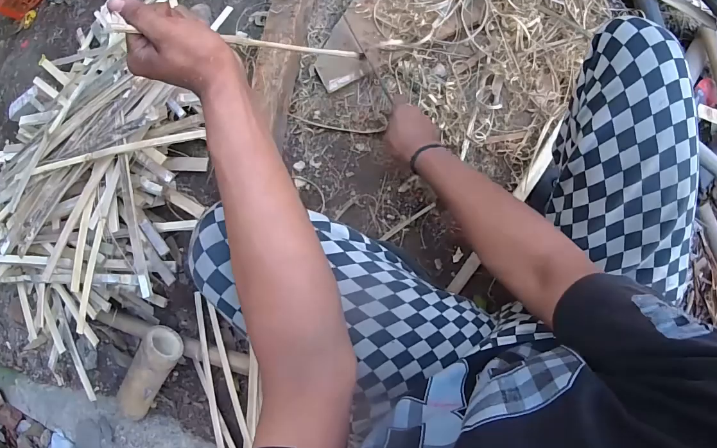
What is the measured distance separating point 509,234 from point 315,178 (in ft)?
1.36

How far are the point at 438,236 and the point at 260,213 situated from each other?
0.42 meters

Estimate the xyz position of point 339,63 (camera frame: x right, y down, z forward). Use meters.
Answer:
(-0.036, -0.293, 0.679)

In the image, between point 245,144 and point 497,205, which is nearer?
point 245,144

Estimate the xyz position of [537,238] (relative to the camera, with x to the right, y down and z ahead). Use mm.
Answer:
(174, 14, 357)

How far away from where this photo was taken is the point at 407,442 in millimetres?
264

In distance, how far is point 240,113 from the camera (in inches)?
12.20

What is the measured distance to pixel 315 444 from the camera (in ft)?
0.88

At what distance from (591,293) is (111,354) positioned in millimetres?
985

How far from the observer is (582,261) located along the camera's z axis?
1.022 feet

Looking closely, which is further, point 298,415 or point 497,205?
point 497,205

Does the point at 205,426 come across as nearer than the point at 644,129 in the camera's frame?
No

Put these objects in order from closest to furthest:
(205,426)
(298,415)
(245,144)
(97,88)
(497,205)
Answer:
(298,415)
(245,144)
(497,205)
(97,88)
(205,426)

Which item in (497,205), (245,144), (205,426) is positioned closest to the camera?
(245,144)

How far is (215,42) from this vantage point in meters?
0.29

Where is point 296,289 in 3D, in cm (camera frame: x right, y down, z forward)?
(-5.0, 5.2, 31.0)

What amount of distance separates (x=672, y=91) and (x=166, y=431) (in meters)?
1.03

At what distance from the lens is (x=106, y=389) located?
2.560ft

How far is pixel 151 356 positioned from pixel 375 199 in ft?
1.67

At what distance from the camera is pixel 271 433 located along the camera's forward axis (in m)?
0.27

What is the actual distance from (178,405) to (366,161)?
660mm

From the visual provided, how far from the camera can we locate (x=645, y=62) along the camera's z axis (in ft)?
0.91

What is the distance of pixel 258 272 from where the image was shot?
31.3 cm
